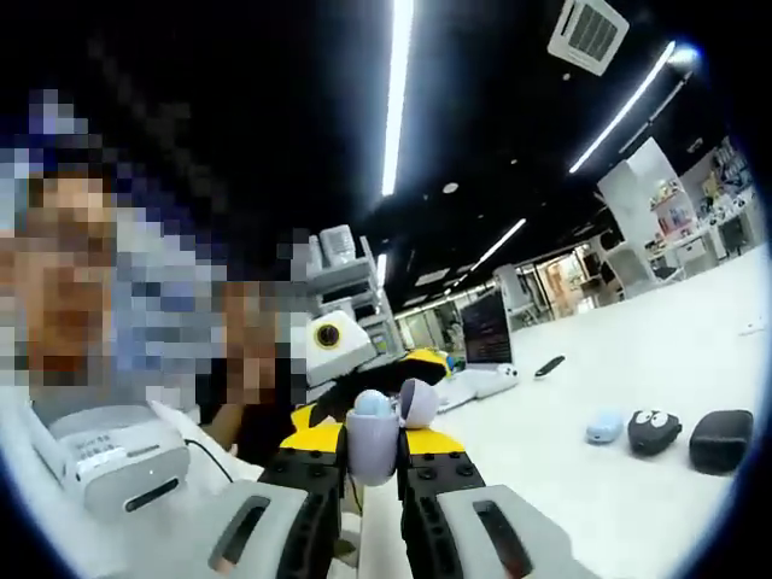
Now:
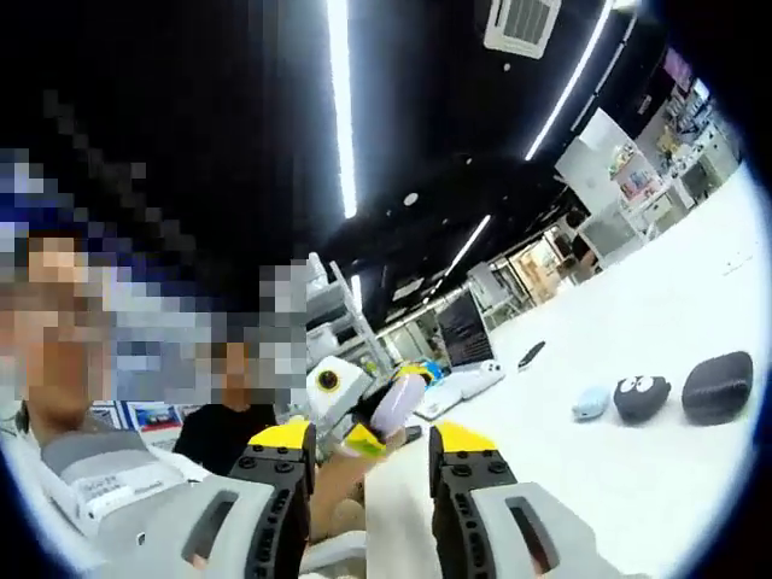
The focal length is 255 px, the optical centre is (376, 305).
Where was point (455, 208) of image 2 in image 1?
[492, 205]
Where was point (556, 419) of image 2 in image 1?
[566, 436]
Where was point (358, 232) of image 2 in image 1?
[393, 211]
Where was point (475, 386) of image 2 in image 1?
[490, 387]
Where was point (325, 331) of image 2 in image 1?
[344, 305]
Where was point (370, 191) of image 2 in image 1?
[411, 173]
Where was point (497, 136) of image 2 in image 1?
[546, 143]
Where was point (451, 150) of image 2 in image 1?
[498, 147]
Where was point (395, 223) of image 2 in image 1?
[430, 209]
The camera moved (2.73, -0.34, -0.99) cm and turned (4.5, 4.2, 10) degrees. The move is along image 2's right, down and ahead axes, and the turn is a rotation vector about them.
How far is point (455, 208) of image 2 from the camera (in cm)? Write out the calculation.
Match in image 1: (492, 205)
Lens distortion: too large to triangulate
Depth ≈ 377.7 cm
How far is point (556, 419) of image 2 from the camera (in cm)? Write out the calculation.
Match in image 1: (566, 436)
Lens distortion: too large to triangulate
Depth ≈ 25.1 cm
